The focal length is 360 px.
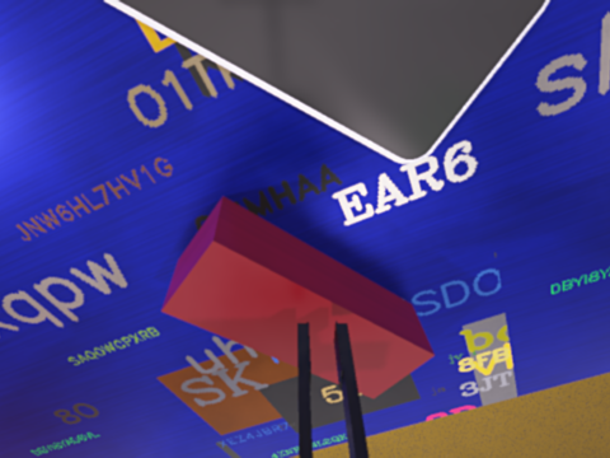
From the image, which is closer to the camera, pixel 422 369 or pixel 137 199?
pixel 137 199

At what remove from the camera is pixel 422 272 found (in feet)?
0.592

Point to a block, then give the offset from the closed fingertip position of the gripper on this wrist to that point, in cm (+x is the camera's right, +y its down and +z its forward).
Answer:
(287, 288), offset (-1.3, -1.6, 0.1)

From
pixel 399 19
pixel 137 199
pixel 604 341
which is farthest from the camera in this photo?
pixel 604 341

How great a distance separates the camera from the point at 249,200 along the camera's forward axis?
0.149 metres

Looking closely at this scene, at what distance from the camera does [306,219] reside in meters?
0.157

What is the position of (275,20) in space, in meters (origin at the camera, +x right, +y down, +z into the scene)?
(-0.009, -0.062, 0.107)

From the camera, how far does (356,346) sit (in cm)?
15.8

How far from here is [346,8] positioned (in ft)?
0.352

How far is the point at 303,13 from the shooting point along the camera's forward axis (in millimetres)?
107

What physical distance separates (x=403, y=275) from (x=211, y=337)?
0.107 metres

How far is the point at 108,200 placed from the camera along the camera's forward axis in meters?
0.144

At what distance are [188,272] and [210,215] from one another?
1.18 inches

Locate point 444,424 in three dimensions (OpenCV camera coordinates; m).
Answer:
(0.567, 0.807, 1.515)

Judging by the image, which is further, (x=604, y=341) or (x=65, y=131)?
(x=604, y=341)

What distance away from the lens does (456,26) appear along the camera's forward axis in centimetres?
11.3

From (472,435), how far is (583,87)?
6.022 feet

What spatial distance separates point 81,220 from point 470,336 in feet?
0.686
